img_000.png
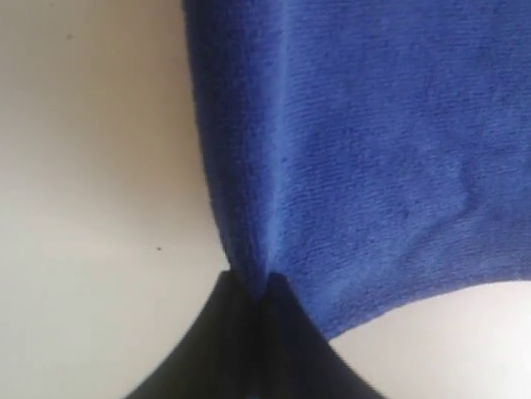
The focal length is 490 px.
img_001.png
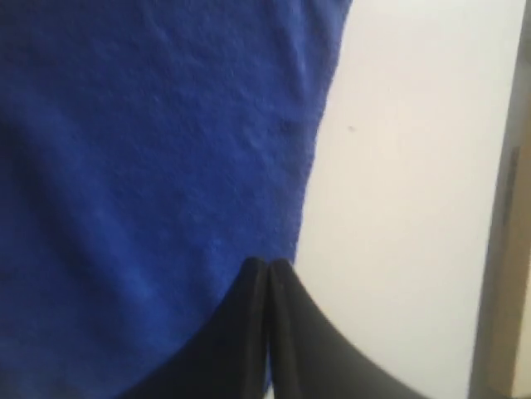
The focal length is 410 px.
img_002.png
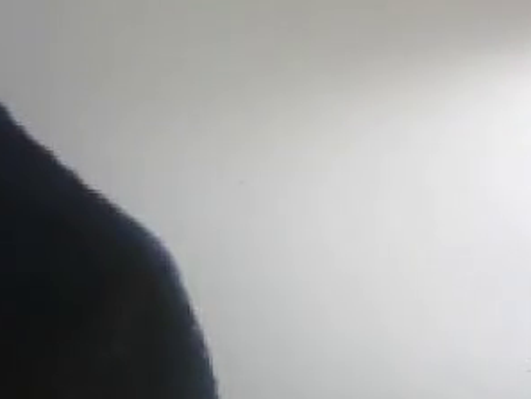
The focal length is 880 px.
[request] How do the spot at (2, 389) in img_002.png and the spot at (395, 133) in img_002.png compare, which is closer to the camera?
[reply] The closer one is the spot at (2, 389) in img_002.png.
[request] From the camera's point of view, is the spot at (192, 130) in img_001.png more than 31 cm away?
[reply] No
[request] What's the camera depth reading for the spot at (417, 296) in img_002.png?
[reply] Close to 38.7 cm.
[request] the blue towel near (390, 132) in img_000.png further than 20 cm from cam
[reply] No
